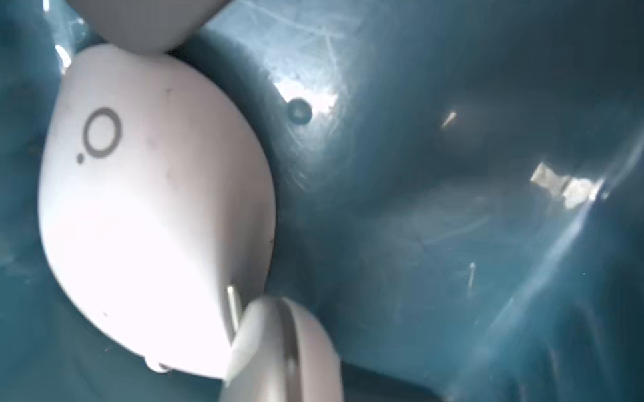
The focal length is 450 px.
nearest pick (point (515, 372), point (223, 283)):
Point (223, 283)
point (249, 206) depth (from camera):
10.7 centimeters
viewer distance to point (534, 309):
12.2 centimeters
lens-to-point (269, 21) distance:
9.5 centimeters
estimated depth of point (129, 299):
10.3 centimeters
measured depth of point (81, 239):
10.0 centimeters
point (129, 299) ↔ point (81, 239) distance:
1.8 centimeters
